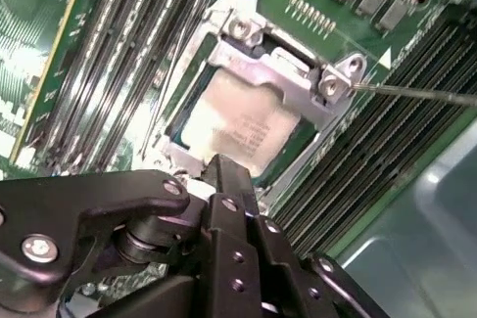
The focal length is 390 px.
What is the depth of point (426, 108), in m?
0.173
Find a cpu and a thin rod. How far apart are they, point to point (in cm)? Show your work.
Cpu: at (236, 136), depth ≈ 17.7 cm
Thin rod: at (432, 93), depth ≈ 16.8 cm
Offset across the image ≈ 8.7 cm
Depth offset = 17.7 − 16.8 = 0.9 cm
Total distance = √(offset across the image² + depth offset²) = √(8.7² + 0.9²) = 8.7 cm
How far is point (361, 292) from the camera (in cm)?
12.0
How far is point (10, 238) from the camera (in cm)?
7.1
